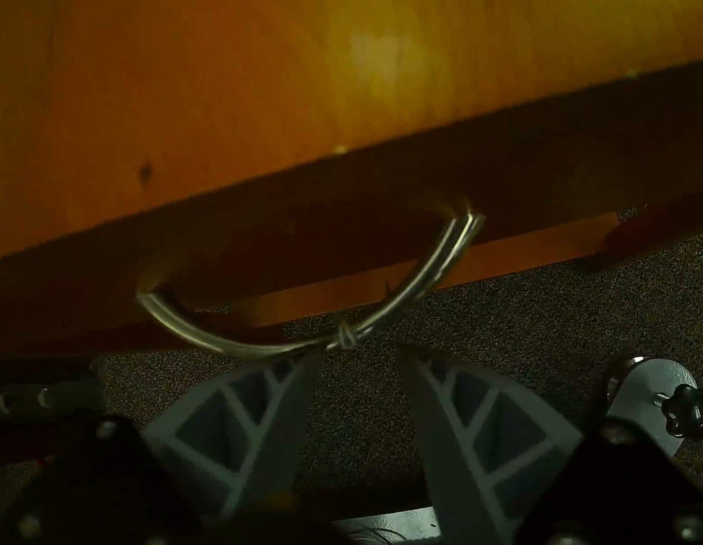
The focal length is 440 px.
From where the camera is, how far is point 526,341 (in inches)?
24.20

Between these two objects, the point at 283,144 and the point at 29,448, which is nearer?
the point at 283,144

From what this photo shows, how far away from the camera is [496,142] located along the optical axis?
6.4 cm

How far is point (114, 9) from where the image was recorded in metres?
0.074

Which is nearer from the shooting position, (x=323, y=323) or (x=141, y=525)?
(x=141, y=525)

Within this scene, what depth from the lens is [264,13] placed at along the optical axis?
0.065 metres

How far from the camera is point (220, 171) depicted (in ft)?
0.207

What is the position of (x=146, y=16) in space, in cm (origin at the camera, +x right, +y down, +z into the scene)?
(-3.8, -4.6, 7.1)

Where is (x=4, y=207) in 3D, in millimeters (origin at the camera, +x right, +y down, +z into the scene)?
(-66, -11, 74)

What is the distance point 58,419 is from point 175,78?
32.00 inches

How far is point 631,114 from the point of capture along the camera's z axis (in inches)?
2.43

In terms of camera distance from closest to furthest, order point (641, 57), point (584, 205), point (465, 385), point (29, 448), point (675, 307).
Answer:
point (641, 57), point (465, 385), point (584, 205), point (675, 307), point (29, 448)

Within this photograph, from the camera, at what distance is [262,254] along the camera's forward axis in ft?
0.385

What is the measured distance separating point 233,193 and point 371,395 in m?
0.628

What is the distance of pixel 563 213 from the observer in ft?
0.460

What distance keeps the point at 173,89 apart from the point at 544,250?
530 millimetres

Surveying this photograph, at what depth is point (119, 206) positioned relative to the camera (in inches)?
2.64

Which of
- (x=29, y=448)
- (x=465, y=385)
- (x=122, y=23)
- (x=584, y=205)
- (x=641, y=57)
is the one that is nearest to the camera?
(x=641, y=57)

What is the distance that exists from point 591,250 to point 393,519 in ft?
1.362

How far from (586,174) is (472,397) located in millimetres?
58

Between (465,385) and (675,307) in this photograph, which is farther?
(675,307)

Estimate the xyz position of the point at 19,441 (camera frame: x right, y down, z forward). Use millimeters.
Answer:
(-501, 263, 602)

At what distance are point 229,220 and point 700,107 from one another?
85 mm
